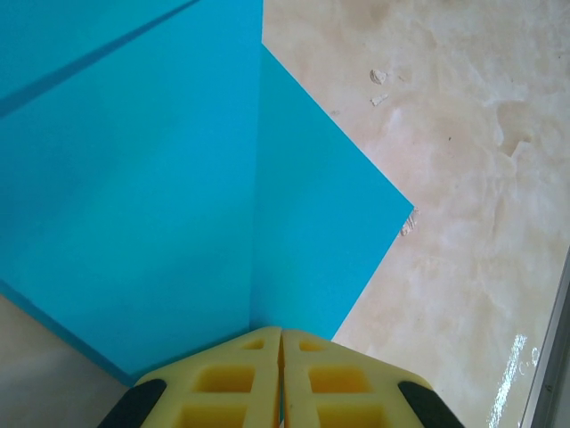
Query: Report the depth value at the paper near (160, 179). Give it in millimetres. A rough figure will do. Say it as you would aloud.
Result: Eighty-two millimetres
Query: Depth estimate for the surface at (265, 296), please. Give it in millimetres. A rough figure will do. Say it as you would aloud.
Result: Ninety-four millimetres
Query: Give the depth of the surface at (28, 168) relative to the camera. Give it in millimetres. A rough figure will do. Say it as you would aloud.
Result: Sixty-nine millimetres
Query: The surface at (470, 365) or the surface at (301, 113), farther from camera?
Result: The surface at (470, 365)
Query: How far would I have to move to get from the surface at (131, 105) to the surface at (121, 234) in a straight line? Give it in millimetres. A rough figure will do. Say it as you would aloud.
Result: Thirty-one millimetres
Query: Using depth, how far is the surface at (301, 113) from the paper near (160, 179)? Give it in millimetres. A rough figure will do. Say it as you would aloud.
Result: Fifty-one millimetres
